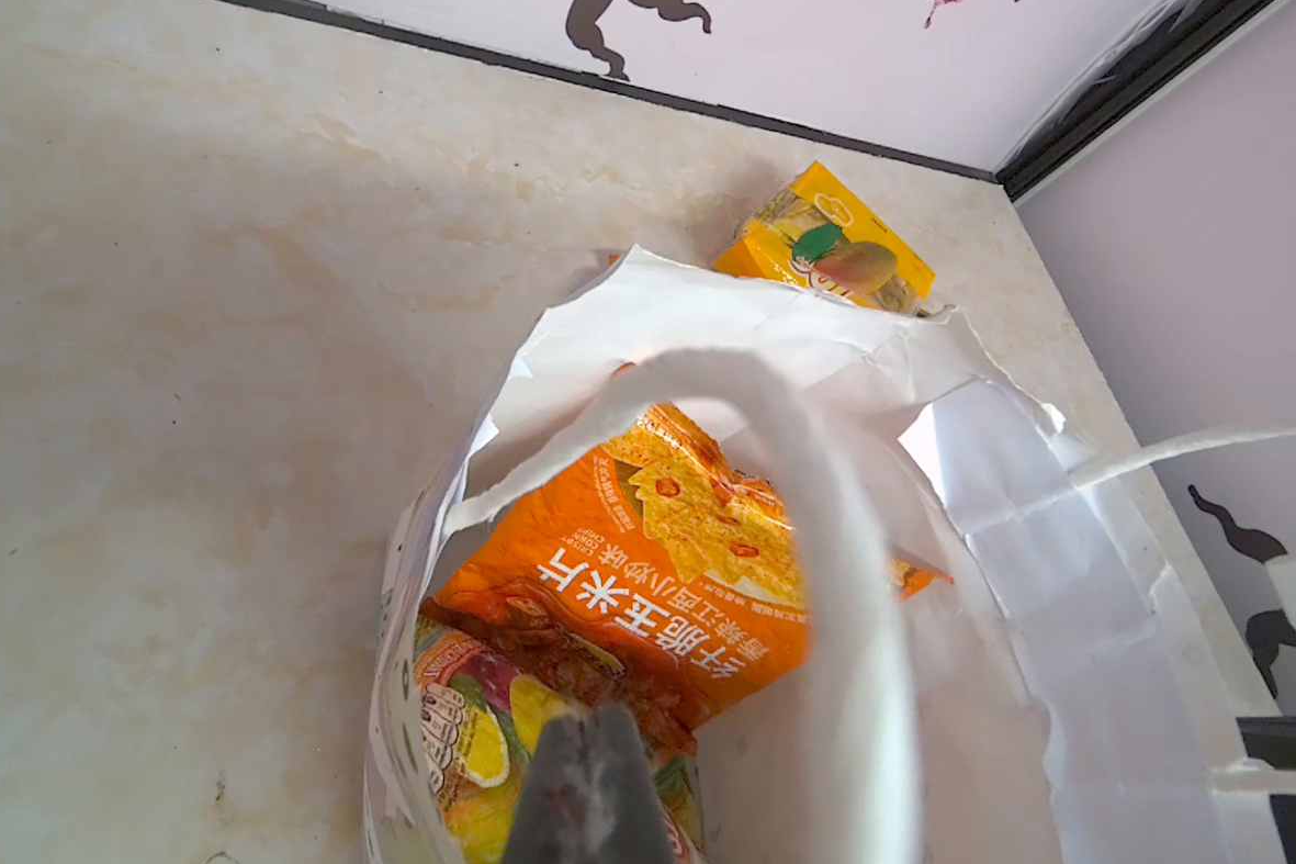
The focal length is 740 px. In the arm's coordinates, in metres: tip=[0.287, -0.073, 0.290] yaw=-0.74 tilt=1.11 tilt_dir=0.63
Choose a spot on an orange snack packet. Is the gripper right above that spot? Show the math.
Orange snack packet: at (629, 582)
Going straight down, the gripper lands at: (415, 822)
Error right in the picture ≈ 0.081 m
Error up in the picture ≈ 0.075 m
Picture right, in the arm's axes = (cos(yaw), sin(yaw)) = (cos(-0.74), sin(-0.74)) = (0.738, -0.674)
Picture up, in the arm's axes = (-sin(yaw), cos(yaw)) = (0.674, 0.738)
Move = error right × picture right + error up × picture up = 0.081 × (0.738, -0.674) + 0.075 × (0.674, 0.738) = (0.110, 0.001) m
Goal = tip + move = (0.287, -0.073) + (0.110, 0.001) = (0.397, -0.072) m
Distance to move = √(0.110² + 0.001²) = 0.110 m
Lined up (within 0.02 m)? 0.110 ≥ 0.02, so no
